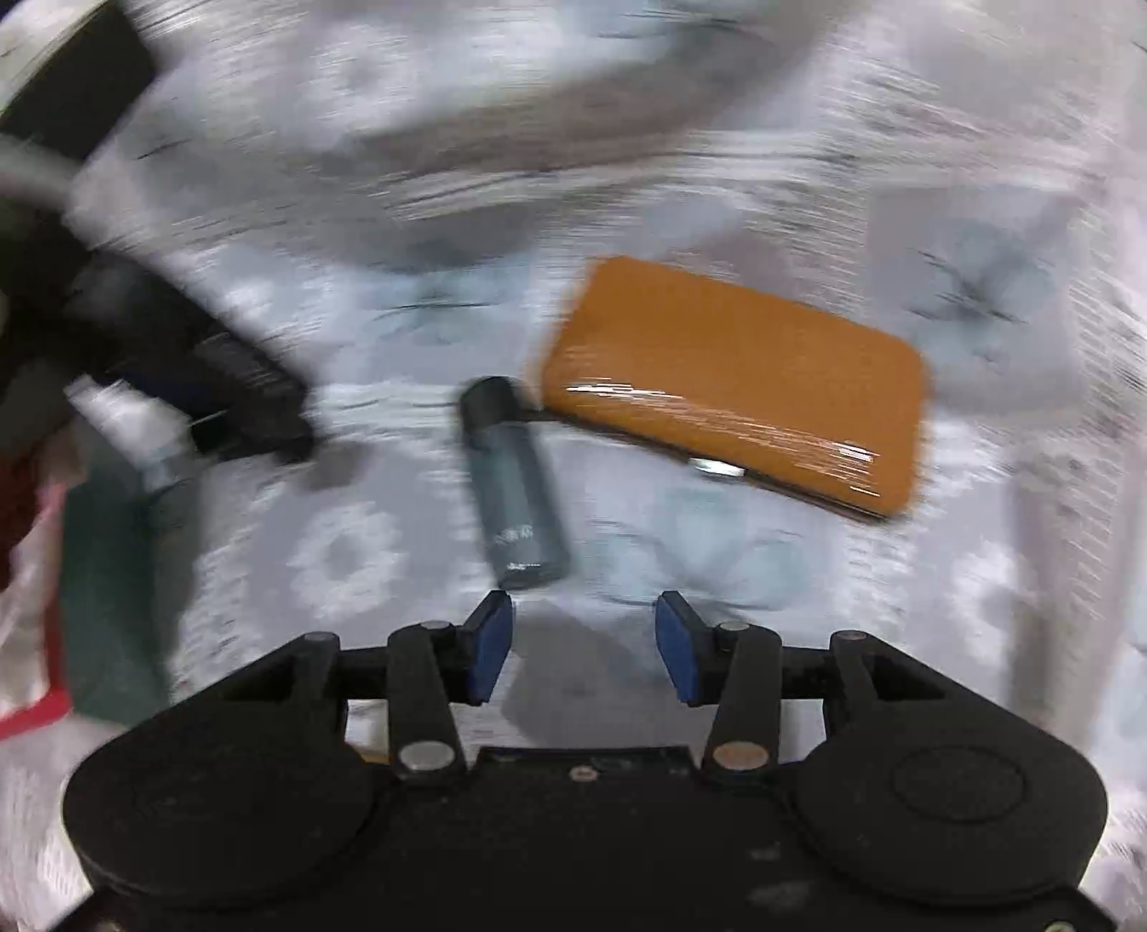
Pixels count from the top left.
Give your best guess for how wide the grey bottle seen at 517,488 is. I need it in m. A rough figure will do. Just about 0.03 m.
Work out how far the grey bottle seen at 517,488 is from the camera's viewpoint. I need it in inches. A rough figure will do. 7 in from the camera.
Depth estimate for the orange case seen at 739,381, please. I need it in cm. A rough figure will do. Maybe 18 cm.
